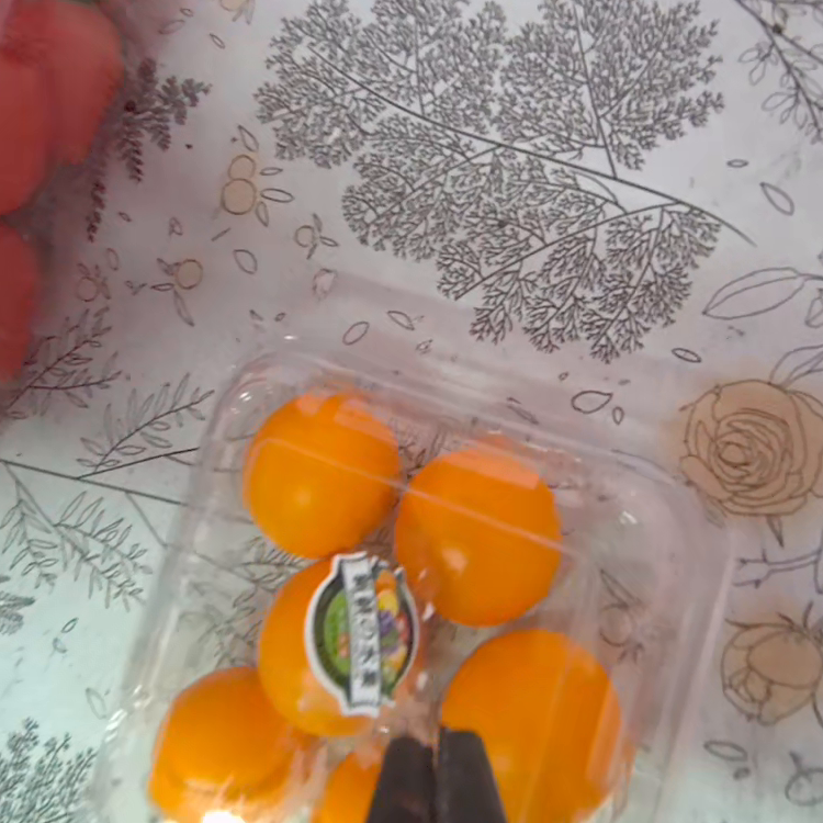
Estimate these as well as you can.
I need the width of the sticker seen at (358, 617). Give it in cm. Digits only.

2.0

